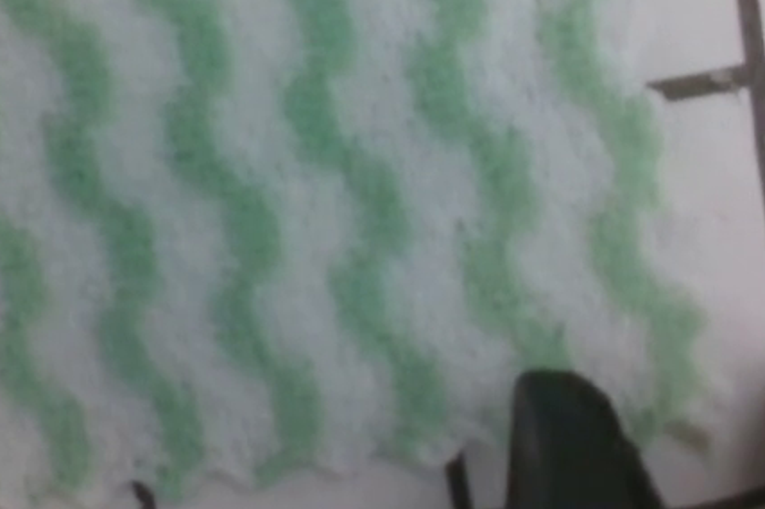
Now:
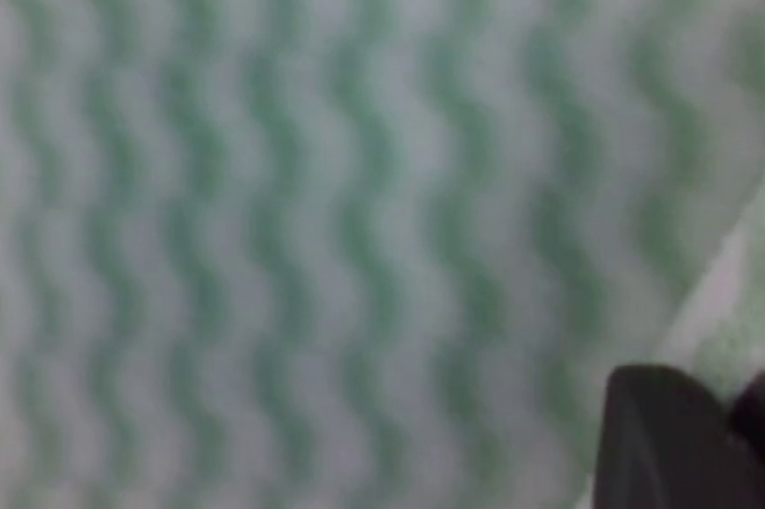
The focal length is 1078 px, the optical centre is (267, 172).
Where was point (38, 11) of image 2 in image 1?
out of view
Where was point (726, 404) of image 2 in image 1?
on the gripper
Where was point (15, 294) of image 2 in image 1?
out of view
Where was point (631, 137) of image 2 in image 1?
out of view
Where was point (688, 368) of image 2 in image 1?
on the gripper
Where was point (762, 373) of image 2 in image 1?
on the gripper
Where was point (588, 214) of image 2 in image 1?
out of view
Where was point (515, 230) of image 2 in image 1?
out of view
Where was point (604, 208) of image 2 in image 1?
out of view
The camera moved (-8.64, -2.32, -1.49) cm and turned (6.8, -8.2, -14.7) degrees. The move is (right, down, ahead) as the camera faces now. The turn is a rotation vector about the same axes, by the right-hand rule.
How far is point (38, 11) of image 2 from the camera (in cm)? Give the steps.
In image 1: out of view, so can't triangulate
Depth by eye ~ 22.0 cm
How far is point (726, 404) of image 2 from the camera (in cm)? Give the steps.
In image 1: it moves with the camera, so can't triangulate
Depth by eye ~ 10.2 cm
